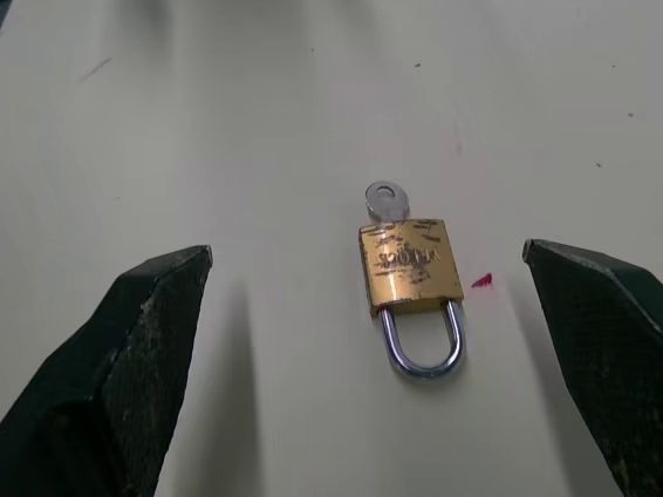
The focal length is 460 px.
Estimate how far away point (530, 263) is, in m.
0.099
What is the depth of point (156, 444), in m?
0.072
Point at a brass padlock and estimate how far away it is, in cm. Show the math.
Location: (407, 253)
Edge pixels: (367, 286), (456, 272)
Apparent size = √((456 - 367)² + (286 - 272)²) = 90 px
Physical size ≈ 2.3 cm
Depth = focal length · physical size / apparent size = 460 · 2.3 / 90 = 11.8 cm
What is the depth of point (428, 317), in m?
0.120
